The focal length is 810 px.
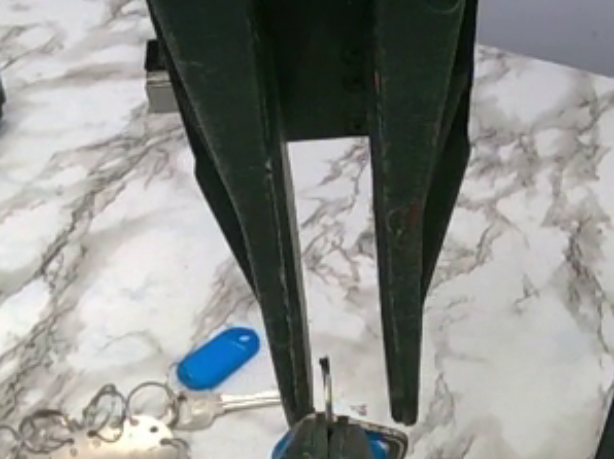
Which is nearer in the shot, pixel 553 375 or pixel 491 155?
pixel 553 375

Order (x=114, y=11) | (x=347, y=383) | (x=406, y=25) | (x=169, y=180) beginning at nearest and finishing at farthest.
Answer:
(x=406, y=25) → (x=347, y=383) → (x=169, y=180) → (x=114, y=11)

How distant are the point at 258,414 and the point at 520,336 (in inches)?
5.72

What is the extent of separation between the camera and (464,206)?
1.667 ft

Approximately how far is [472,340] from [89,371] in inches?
7.58

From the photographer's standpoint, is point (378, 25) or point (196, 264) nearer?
point (378, 25)

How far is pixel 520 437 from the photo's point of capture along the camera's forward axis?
0.361 m

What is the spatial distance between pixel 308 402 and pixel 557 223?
0.375 meters

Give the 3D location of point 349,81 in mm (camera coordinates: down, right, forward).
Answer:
(-33, 10, 189)

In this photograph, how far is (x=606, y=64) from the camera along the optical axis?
709 millimetres

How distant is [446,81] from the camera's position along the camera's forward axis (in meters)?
0.145

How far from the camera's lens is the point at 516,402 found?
37.9 cm

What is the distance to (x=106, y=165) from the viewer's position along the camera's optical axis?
0.534 m

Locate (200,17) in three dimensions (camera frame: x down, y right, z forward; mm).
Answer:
(-35, -18, 144)

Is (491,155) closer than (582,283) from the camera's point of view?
No

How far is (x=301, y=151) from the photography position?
1.813ft

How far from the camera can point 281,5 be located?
0.172 meters

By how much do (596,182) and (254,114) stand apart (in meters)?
0.439

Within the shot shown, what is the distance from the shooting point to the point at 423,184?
5.80 inches

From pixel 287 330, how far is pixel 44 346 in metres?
0.283

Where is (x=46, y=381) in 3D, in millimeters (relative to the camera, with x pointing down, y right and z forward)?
(72, -123, 384)

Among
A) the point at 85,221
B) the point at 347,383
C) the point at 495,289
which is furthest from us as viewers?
the point at 85,221
